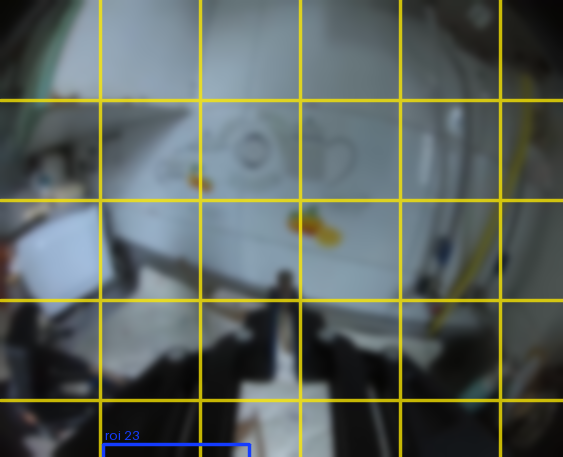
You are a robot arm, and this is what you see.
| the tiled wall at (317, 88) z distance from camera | 28.7 cm |
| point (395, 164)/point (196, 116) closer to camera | point (395, 164) |
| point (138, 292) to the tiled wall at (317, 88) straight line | 65.8 cm |
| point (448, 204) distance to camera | 28.2 cm |
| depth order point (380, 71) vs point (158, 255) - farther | point (158, 255) |
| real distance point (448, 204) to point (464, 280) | 15.0 cm |
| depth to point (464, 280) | 29.2 cm |
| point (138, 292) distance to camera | 51.6 cm |
